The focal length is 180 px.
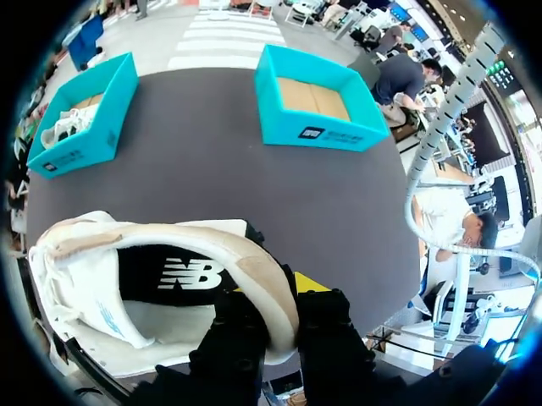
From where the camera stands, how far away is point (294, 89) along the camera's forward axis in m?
0.520

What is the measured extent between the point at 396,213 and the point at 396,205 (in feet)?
0.116

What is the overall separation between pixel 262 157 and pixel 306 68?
0.381 metres

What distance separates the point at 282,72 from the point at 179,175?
0.478 m

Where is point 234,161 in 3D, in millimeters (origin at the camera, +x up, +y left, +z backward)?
(110, 116, -404)

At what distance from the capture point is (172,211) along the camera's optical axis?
33.2cm

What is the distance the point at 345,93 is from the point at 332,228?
1.778 feet

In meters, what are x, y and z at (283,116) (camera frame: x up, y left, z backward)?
(0.189, -0.001, -0.332)

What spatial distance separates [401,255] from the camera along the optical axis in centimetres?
57.4

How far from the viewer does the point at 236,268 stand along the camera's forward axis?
74 mm

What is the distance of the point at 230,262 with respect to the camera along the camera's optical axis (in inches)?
2.96

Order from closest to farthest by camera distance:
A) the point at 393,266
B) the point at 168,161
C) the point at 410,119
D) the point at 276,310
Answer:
the point at 276,310 → the point at 168,161 → the point at 393,266 → the point at 410,119

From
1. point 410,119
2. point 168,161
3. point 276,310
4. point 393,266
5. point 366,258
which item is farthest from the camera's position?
point 410,119

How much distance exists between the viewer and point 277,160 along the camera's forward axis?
1.465ft

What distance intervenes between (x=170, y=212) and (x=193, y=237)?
0.322 meters

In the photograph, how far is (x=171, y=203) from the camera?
0.334 metres

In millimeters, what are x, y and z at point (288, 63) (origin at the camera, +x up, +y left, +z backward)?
(475, -18, -446)

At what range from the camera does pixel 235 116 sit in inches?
16.80

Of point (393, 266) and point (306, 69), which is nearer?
point (306, 69)

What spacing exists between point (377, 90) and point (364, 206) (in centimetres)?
131.7

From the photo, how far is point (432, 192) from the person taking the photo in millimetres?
810

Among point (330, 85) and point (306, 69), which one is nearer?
point (306, 69)

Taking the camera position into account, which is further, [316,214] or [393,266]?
[393,266]
